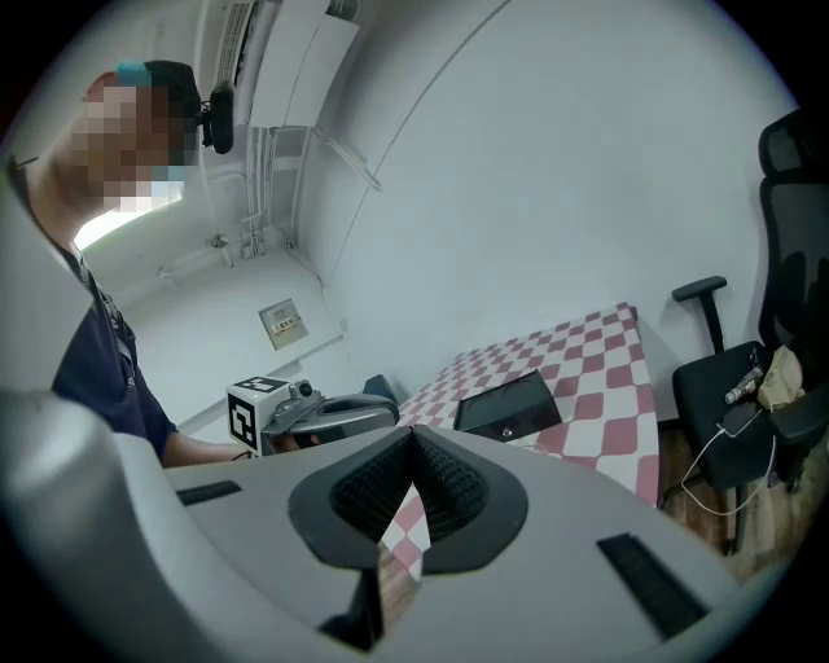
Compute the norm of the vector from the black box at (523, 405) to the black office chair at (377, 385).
Approx. 180.4 centimeters.
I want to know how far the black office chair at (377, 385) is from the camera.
Approx. 202.1 centimeters.
